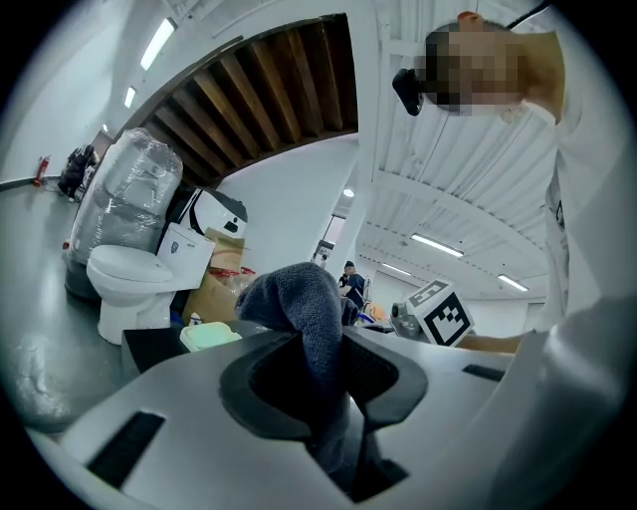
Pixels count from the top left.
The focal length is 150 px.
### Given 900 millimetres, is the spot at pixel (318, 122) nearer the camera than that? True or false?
false

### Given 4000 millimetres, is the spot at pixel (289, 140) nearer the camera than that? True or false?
true

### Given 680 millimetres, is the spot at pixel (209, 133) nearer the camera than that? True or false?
false

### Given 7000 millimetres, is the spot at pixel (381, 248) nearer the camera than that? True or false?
true

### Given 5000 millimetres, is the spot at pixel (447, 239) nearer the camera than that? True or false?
true

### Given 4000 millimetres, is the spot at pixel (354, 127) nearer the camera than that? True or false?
true

